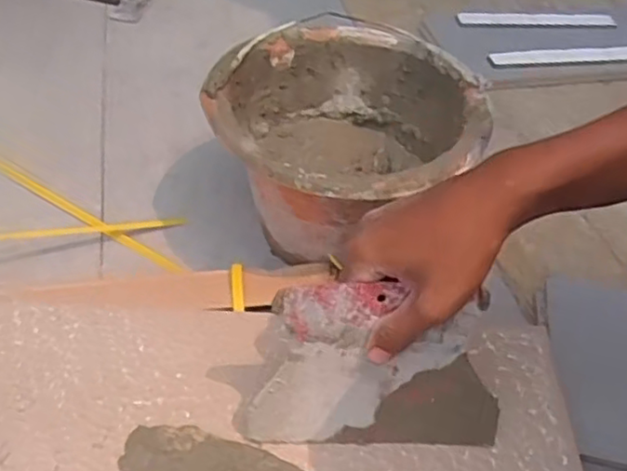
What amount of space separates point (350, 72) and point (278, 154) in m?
0.123

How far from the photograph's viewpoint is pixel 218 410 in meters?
0.481

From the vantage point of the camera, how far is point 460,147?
0.526 meters

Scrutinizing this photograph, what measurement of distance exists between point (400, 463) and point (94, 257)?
0.348m

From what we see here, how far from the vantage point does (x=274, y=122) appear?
0.660 meters

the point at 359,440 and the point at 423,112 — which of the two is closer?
the point at 359,440

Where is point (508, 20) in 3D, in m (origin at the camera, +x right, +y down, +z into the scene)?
(0.289, -0.320, 0.969)

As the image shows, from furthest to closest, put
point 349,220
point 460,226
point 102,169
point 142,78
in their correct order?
point 142,78
point 102,169
point 349,220
point 460,226

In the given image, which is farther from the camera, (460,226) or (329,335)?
(329,335)

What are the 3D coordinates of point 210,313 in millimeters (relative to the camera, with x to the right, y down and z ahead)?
(-86, 65, 547)

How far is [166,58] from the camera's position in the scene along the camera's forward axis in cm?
92.8

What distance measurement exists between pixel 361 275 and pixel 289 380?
0.298 feet

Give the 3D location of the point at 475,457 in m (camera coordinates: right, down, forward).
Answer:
(0.113, 0.154, 0.454)

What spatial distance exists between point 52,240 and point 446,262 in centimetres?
41.6

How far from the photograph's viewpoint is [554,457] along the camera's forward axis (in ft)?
1.494

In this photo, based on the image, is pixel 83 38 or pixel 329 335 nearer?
pixel 329 335

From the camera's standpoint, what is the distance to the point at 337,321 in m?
0.411

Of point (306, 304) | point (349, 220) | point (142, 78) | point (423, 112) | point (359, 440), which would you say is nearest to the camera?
point (306, 304)

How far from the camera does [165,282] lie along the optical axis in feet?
1.919

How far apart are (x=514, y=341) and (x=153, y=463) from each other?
0.292m

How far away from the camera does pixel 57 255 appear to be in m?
0.623

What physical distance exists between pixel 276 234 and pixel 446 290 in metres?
0.266

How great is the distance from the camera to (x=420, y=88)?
0.652 metres
